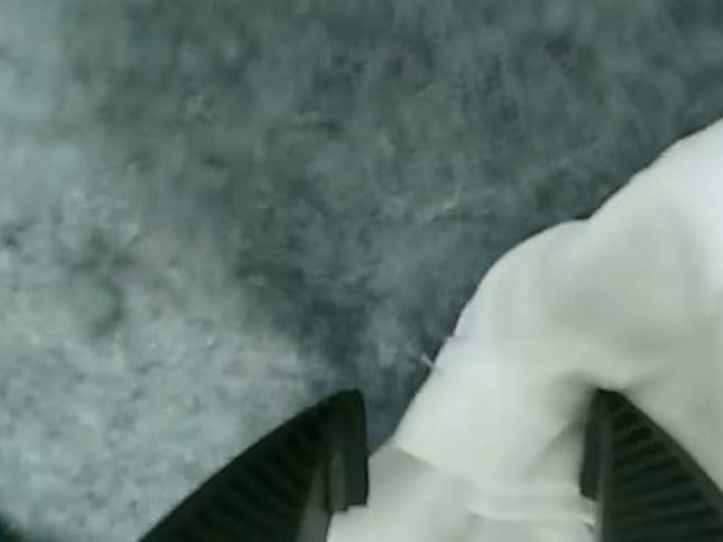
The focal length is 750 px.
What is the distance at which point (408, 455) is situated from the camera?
0.429ft

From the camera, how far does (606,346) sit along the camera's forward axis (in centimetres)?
12.0

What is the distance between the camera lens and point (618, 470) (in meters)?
0.10

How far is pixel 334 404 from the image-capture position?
0.13m

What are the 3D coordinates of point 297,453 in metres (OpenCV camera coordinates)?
(-0.010, 0.028, 0.117)

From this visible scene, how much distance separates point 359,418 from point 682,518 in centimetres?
5.5

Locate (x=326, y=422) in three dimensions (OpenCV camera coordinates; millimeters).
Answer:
(-6, 25, 124)

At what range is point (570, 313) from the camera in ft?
0.40

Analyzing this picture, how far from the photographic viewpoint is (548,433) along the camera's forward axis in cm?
12.6

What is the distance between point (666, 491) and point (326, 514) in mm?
50

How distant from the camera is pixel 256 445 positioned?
0.379 feet

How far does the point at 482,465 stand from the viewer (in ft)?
0.42

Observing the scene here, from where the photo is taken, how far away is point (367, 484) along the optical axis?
0.13 metres

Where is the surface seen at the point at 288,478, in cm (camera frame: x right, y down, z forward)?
(-1.1, 3.0, 11.1)
